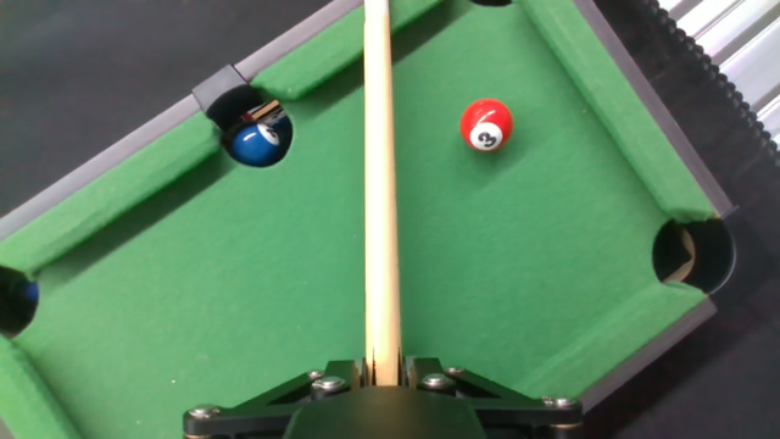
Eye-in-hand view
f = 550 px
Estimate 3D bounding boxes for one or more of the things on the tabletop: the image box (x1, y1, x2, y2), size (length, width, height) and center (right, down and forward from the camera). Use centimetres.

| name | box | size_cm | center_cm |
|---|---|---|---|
| red billiard ball | [461, 99, 513, 151] | [2.5, 2.2, 2.3] | [4.6, -4.5, 27.1] |

